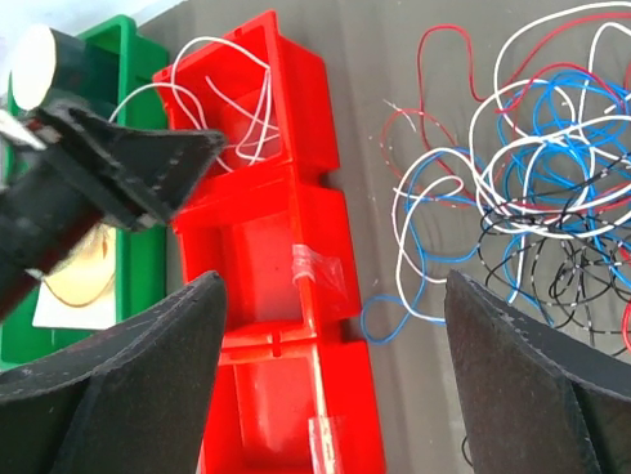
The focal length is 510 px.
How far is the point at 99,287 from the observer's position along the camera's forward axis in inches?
22.03

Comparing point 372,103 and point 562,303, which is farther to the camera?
point 372,103

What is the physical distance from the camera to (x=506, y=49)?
34.3 cm

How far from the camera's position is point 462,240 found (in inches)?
14.07

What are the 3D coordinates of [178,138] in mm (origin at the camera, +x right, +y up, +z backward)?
(-97, 70, -361)

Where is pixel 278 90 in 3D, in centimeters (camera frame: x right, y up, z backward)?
(-2.6, 10.6, -36.2)

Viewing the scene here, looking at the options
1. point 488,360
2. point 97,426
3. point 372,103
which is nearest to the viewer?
point 97,426

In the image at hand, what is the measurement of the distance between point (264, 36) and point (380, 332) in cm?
24.6

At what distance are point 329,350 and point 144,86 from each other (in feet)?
1.067

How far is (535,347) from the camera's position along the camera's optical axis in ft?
0.290

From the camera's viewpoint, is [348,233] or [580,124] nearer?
[580,124]

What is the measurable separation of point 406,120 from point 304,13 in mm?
153

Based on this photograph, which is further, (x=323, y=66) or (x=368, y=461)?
(x=323, y=66)

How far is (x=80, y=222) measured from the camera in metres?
0.337

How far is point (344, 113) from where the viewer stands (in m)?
0.422

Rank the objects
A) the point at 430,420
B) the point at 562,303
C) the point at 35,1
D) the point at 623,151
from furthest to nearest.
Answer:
the point at 35,1 → the point at 430,420 → the point at 562,303 → the point at 623,151

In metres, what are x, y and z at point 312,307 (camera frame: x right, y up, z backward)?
(-0.002, -0.046, -0.339)

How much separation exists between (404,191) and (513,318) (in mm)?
289

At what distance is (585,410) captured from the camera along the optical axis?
0.063 m

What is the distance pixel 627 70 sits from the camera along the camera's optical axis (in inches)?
11.73

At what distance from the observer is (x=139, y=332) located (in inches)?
3.89

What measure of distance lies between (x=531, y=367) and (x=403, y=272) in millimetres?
305

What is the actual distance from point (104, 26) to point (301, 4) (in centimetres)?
21.7
